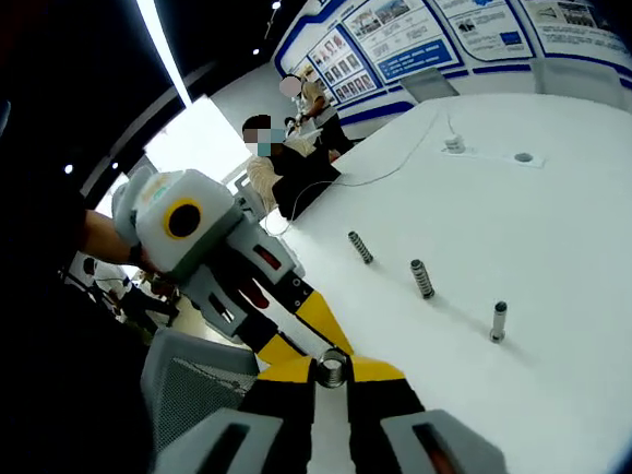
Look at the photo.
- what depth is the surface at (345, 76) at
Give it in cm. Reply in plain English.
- The camera sees the surface at (345, 76) at a depth of 277.1 cm.
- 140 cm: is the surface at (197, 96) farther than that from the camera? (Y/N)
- Y
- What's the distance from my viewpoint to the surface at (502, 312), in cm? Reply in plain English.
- In this image, the depth of the surface at (502, 312) is roughly 12.5 cm.
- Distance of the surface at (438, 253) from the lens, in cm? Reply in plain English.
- The surface at (438, 253) has a depth from the camera of 27.6 cm.
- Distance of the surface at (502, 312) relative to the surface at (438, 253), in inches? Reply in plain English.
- The distance from the surface at (438, 253) to the surface at (502, 312) is 6.1 in.
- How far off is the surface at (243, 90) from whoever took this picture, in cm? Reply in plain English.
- Looking through the camera, the surface at (243, 90) is about 386.7 cm away.
